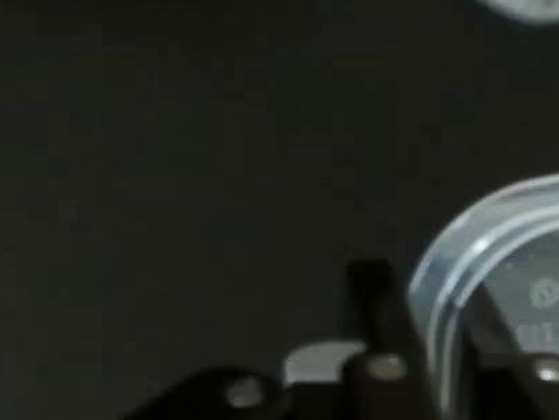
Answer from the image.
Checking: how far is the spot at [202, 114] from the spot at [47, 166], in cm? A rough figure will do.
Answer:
4 centimeters
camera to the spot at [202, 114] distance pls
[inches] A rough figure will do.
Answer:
10 inches
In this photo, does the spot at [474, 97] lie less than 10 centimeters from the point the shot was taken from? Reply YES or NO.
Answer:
NO
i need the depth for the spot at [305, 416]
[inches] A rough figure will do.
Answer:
5 inches
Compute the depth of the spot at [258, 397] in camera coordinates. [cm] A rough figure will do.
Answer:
12 centimeters
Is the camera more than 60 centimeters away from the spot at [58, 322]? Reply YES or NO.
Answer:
NO
